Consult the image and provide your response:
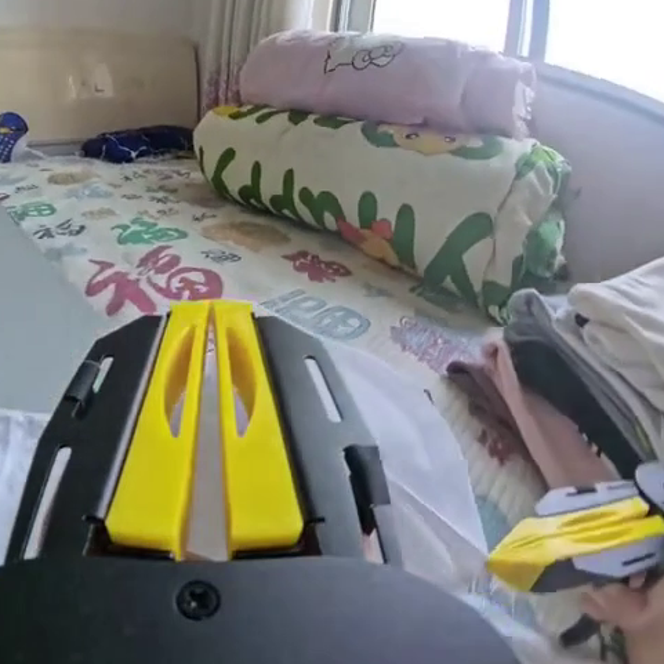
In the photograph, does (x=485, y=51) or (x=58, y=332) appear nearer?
(x=58, y=332)

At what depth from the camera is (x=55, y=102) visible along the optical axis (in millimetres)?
1726

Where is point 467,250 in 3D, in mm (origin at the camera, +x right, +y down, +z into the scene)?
(344, -191, 951)

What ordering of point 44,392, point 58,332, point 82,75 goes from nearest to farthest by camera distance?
point 44,392
point 58,332
point 82,75

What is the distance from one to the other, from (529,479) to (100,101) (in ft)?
9.45

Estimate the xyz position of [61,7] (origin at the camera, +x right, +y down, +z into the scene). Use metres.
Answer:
(-1.583, -2.134, 1.495)

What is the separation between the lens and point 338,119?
1.18 meters

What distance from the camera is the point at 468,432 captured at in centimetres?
62.6

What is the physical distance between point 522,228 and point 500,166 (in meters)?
0.16

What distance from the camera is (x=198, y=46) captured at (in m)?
2.35

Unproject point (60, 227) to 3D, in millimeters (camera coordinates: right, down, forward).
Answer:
(-799, -312, 927)

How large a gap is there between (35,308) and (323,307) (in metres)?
0.60

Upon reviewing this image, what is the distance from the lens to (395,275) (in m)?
1.13

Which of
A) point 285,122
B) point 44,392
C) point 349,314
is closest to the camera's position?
point 44,392

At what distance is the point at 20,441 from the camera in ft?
1.15

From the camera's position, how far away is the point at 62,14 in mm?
1526

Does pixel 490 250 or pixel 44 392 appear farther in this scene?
pixel 490 250

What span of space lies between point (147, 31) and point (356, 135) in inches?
89.19

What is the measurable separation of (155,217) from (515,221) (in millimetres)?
1063

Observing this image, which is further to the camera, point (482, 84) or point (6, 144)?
point (6, 144)

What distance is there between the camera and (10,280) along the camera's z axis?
62.9 cm

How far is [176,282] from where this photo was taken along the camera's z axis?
0.79m

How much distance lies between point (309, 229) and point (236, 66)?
4.932ft
